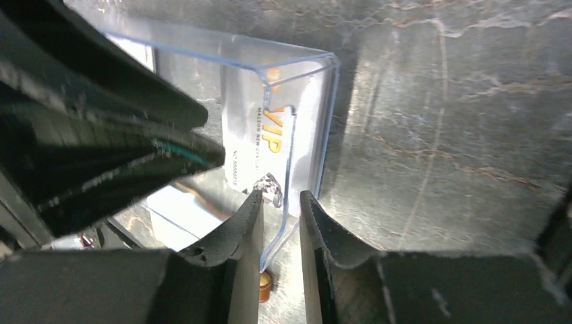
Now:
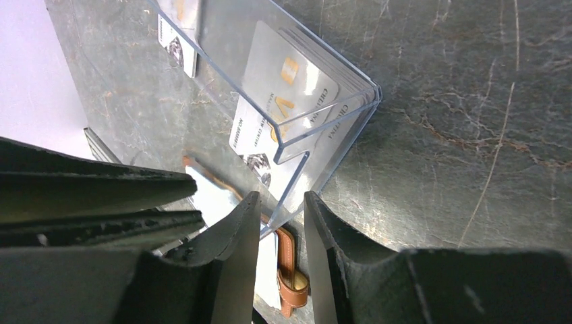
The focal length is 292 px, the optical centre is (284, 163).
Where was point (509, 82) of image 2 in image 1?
[439, 108]
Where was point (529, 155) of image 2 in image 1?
[453, 163]
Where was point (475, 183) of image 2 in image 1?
[415, 185]
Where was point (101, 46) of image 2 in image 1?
hidden
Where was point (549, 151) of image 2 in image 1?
[466, 160]
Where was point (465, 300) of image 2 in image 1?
on the gripper
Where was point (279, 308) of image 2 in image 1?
hidden
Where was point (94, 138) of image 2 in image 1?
hidden
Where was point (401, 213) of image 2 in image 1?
[357, 211]
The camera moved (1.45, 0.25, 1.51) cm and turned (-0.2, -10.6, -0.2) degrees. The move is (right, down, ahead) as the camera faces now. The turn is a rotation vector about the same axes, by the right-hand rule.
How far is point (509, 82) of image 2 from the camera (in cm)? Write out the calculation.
Match in image 1: (439, 108)
Lens distortion: small
With the camera's turn undone = (439, 108) rotated by (0.2, 10.6, 0.2) degrees = (517, 100)
Parallax in y = 100 - 82 = 18 px
Pixels from centre = 100 - 163 = -63 px
Depth = (focal length × move down - pixels from centre × move ahead) / parallax = (292 × 0.25 - (-63) × 1.51) / 18 = (73 - (-95.13)) / 18 = 168.13 / 18 = 9.3 cm
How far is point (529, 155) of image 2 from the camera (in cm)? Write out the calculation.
Match in image 1: (453, 163)
Lens distortion: small
With the camera's turn undone = (453, 163) rotated by (0.2, 10.6, 0.2) degrees = (535, 163)
Parallax in y = 163 - 155 = 8 px, too small to triangulate
Depth ≈ 9.5 cm
